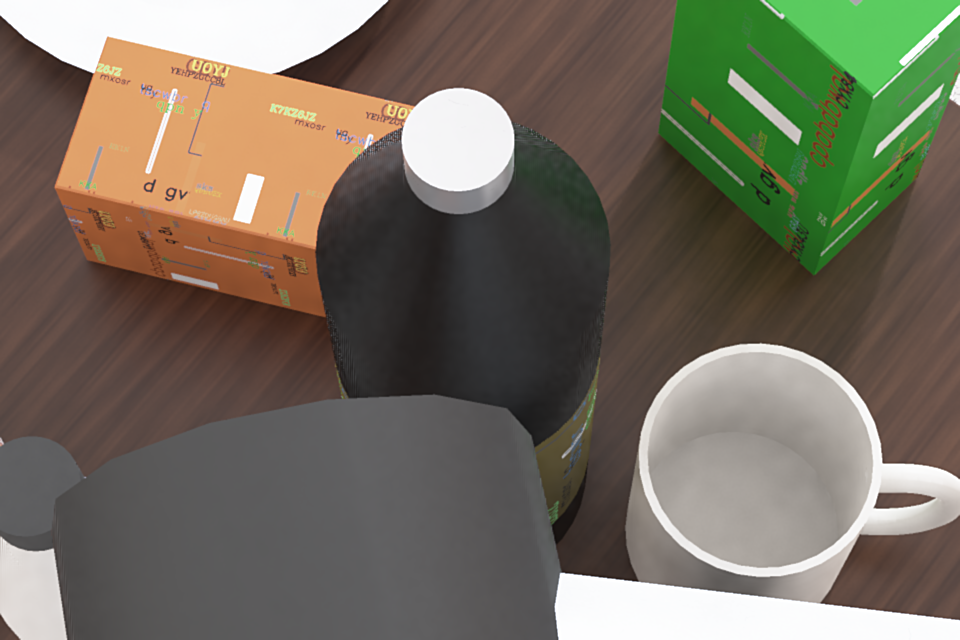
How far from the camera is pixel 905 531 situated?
89.5 centimetres

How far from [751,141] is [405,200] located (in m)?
0.279

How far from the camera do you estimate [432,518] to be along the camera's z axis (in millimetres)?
490

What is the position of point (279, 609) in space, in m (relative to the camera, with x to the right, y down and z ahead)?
(-0.040, 0.057, 0.476)

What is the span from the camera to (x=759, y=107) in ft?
2.897

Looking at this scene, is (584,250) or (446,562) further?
(584,250)

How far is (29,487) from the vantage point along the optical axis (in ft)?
2.273

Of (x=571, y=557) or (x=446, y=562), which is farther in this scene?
(x=571, y=557)

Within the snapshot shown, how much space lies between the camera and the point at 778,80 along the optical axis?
2.800ft

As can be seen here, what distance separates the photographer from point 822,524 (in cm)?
92.1

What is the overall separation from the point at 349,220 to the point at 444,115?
64 mm

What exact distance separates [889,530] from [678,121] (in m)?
0.183

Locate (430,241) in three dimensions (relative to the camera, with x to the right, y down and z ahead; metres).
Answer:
(-0.014, -0.022, 0.665)

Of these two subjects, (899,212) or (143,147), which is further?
(899,212)

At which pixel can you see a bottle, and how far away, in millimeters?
(472, 277), 672 millimeters

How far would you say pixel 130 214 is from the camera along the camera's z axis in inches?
35.50

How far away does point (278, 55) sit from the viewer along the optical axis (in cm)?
97.3

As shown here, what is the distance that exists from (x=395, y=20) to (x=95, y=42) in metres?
0.124
